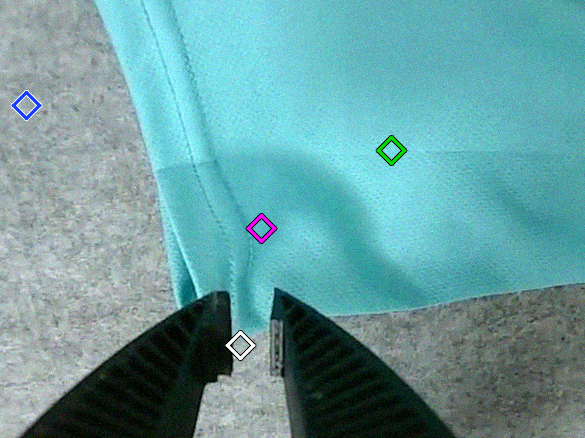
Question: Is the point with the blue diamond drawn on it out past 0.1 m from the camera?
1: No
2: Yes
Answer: 2

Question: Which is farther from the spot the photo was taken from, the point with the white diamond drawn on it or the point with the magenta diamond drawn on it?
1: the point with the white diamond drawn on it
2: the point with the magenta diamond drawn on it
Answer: 1

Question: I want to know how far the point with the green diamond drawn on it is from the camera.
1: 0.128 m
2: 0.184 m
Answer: 2

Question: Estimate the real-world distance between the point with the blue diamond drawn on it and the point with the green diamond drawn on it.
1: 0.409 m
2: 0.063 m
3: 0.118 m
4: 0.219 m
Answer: 3

